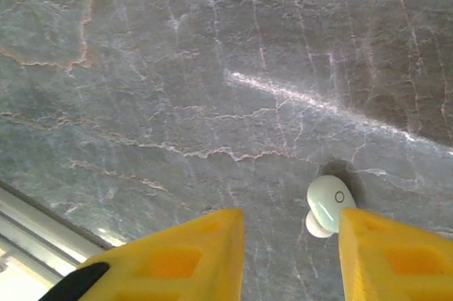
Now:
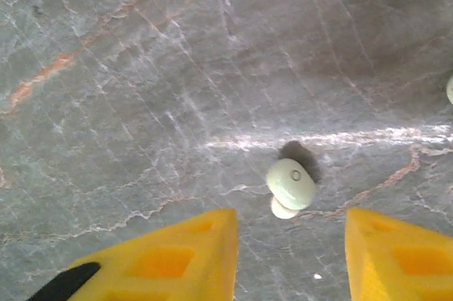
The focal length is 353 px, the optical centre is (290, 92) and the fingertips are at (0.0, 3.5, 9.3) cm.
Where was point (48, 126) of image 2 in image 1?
[162, 16]
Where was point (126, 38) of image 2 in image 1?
out of view
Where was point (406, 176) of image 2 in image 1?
out of view
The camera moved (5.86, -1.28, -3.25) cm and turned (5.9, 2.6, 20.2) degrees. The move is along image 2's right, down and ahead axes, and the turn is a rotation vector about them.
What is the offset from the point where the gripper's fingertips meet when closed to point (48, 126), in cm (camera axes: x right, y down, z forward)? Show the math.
Same point in image 1: (162, 16)
Lens distortion: small
Without the rotation = (162, 16) rotated by (-5.9, -2.6, -20.2) degrees = (133, 103)
Disparity in x = 133 - 48 = 85 px
Pixels from centre = 133 - 290 = -157 px
Depth = (focal length * move right - pixels from centre * move ahead) / disparity = (353 * 5.86 - (-157) * (-3.25)) / 85 = (2068.58 - 510.25) / 85 = 1558.33 / 85 = 18.3 cm
Right of the camera ~ -12.7 cm
Down from the camera ~ 1.8 cm
From the fingertips = (right, down, depth) - fingertips = (-12.7, 1.8, 18.3) - (0.0, 3.5, 9.3) = (-12.7, -1.7, 9.0) cm
Between the fingers? no
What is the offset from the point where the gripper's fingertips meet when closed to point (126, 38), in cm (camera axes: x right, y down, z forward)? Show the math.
Same point in image 1: out of view, so can't triangulate
Estimated depth ~ 14.7 cm
Right of the camera = (x - centre x) * depth / focal length = (126 - 290) * 14.7 / 353 = -6.8 cm
Down from the camera = (y - centre y) * depth / focal length = (38 - 92) * 14.7 / 353 = -2.2 cm
From the fingertips = (right, down, depth) - fingertips = (-6.8, -2.2, 14.7) - (0.0, 3.5, 9.3) = (-6.8, -5.7, 5.4) cm
Between the fingers? no
